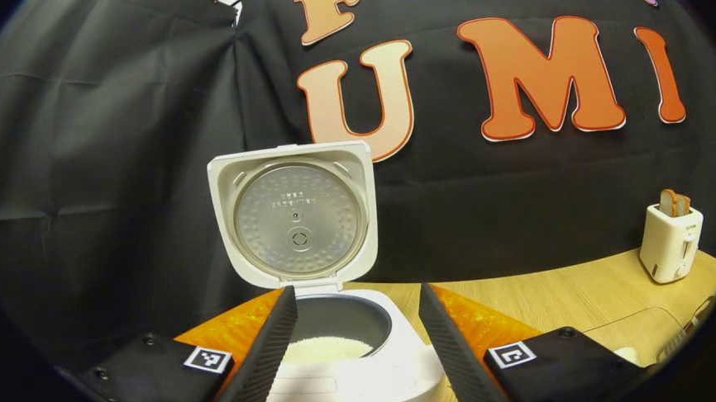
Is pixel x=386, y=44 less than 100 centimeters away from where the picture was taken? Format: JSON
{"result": true}
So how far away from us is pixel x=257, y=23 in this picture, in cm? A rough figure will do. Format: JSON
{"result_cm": 77}
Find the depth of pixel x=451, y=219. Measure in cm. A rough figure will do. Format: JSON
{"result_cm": 58}
